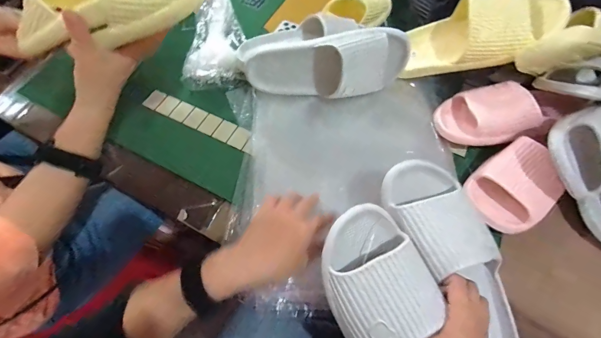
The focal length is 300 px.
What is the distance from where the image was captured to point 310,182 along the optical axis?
0.464 metres

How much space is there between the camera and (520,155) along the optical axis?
0.411m

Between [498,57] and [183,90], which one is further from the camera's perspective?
[183,90]

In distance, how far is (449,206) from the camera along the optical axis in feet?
1.123

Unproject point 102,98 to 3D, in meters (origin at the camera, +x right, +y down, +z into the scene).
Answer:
(-0.243, -0.087, 0.377)

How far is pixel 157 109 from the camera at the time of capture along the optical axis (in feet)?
1.769

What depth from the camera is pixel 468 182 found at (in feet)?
1.448

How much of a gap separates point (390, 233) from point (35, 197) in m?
0.391

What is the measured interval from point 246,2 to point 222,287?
1.943 ft

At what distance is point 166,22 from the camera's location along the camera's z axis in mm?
317

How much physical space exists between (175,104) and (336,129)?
0.297 meters

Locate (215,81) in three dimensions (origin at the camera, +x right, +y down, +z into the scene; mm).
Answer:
(-155, -162, 553)

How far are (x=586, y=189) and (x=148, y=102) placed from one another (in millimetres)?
687

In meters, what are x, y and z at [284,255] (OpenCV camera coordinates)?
(-0.017, 0.091, 0.321)

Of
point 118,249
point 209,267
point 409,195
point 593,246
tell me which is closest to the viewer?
point 209,267

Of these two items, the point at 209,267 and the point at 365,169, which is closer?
the point at 209,267

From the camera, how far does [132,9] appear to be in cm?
30.9

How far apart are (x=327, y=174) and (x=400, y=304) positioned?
222mm

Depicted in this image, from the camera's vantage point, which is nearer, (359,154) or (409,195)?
(409,195)

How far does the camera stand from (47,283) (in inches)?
18.65

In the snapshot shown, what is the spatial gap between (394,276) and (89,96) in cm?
40.5

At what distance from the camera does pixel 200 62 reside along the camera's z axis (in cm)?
54.3

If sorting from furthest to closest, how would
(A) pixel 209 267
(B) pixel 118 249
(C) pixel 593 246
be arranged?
1. (B) pixel 118 249
2. (C) pixel 593 246
3. (A) pixel 209 267
